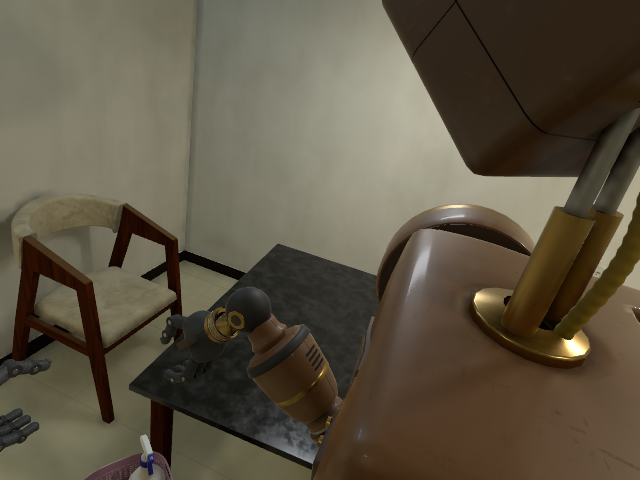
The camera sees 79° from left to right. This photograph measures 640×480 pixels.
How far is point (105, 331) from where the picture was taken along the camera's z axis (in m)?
1.66

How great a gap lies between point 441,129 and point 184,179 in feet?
5.88

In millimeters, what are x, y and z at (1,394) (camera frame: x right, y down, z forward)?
(-1477, 717, 1795)

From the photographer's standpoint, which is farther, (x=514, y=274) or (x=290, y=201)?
(x=290, y=201)

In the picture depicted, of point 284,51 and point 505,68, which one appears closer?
point 505,68

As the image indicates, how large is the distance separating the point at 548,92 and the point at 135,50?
92.48 inches

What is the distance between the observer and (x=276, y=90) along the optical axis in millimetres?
2400

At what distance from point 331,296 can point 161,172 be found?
1543 mm

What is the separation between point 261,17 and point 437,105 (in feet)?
7.94

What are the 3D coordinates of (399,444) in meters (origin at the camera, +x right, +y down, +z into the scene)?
(0.034, 0.088, 0.167)

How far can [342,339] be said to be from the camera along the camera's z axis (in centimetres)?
145.9

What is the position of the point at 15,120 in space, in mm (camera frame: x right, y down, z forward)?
(-1251, -491, 1590)

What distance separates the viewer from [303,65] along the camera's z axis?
2.29 m

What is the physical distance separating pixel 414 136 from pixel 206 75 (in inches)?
54.96

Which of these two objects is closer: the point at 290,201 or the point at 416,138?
the point at 416,138

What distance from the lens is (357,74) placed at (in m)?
2.21

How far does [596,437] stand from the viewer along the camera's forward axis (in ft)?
0.63

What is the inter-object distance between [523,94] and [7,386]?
7.907ft

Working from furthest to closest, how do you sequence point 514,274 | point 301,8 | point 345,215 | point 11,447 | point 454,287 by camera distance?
point 345,215, point 301,8, point 11,447, point 514,274, point 454,287

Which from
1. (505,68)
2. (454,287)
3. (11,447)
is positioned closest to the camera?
(505,68)

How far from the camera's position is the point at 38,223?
5.593ft

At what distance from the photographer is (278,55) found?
7.614ft

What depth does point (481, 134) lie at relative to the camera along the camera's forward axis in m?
0.21
